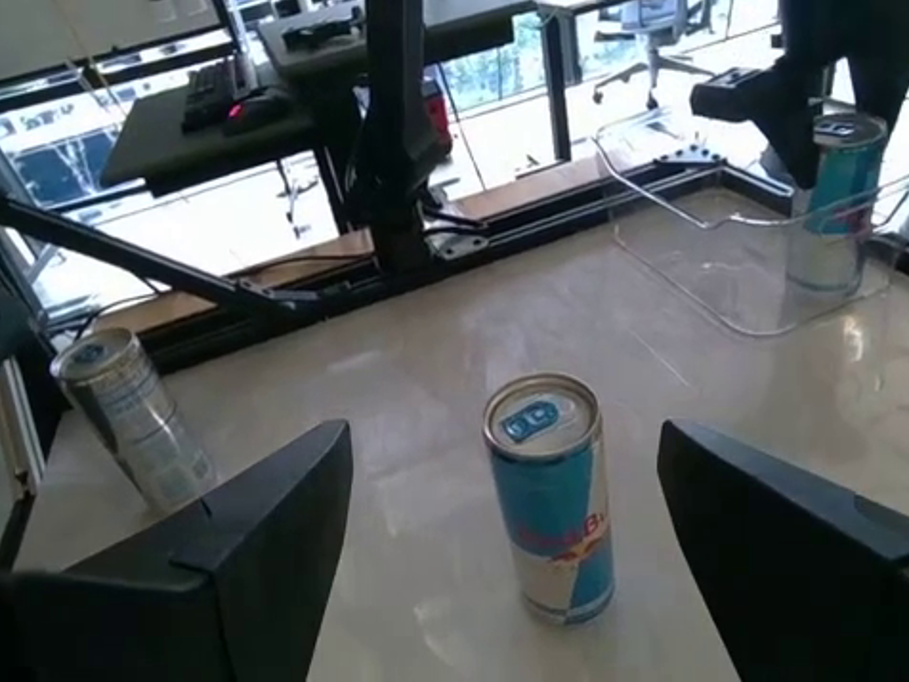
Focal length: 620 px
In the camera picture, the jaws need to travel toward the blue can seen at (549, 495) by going down.
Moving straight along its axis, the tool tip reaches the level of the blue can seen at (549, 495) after 12.9 centimetres.
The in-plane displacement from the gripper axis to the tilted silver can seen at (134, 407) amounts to 21.6 centimetres left and 12.4 centimetres down.
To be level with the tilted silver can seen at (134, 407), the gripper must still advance 25.8 centimetres.
